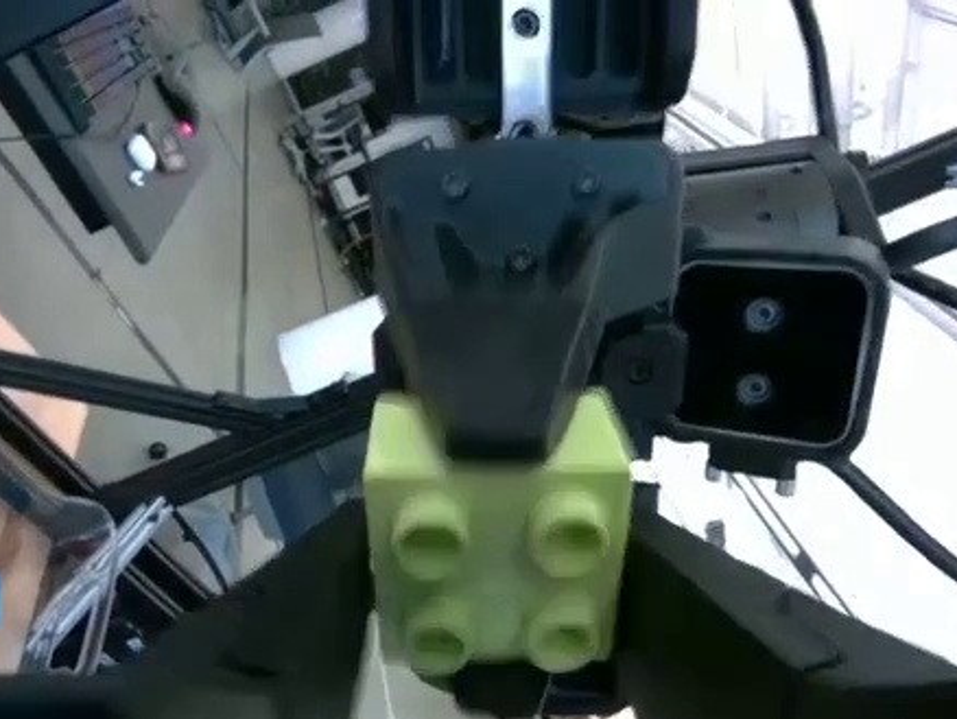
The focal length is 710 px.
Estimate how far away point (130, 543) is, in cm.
59.8
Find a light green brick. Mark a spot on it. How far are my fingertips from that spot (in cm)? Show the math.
Where the fingertips would meet: pixel (491, 523), depth ≈ 11.0 cm
Light green brick: pixel (499, 536), depth ≈ 8.5 cm
Ahead = object depth − fingertip depth = 8.5 − 11.0 = -2.5 cm
Right of the fingertips ≈ -0.1 cm
Down from the fingertips ≈ -0.3 cm
Distance = √(ahead² + right² + down²) = √((-2.5)² + (-0.1)² + (-0.3)²) = 2.5 cm
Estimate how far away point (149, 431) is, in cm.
226.8
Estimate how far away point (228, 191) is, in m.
4.841
